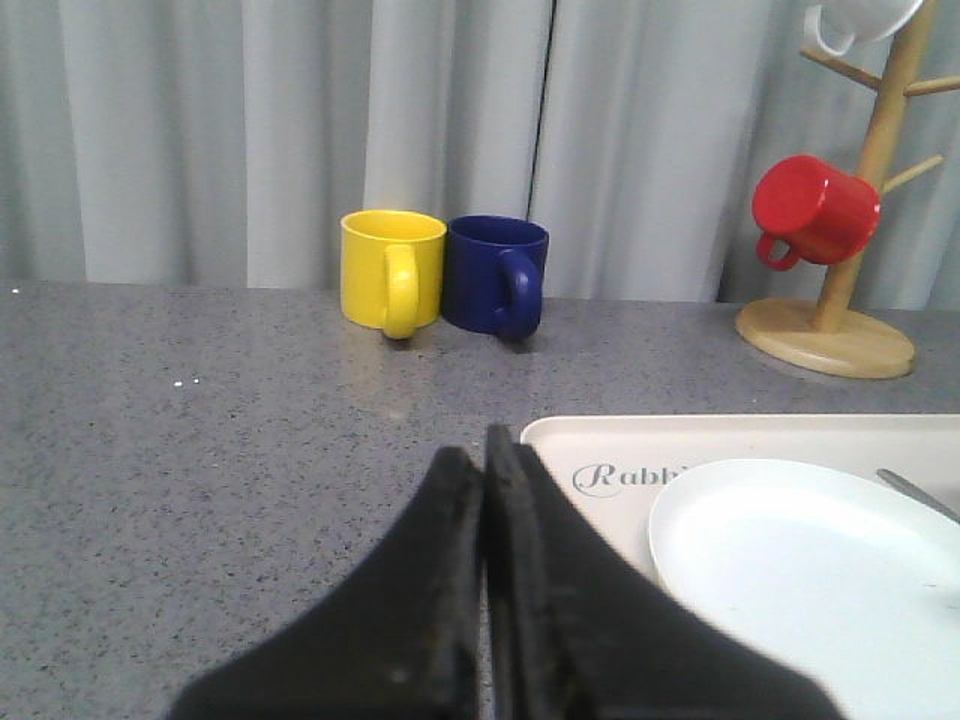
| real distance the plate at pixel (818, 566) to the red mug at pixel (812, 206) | 28.4 cm |
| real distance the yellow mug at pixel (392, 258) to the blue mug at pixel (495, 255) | 8.3 cm |
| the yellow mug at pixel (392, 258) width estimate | 8.4 cm |
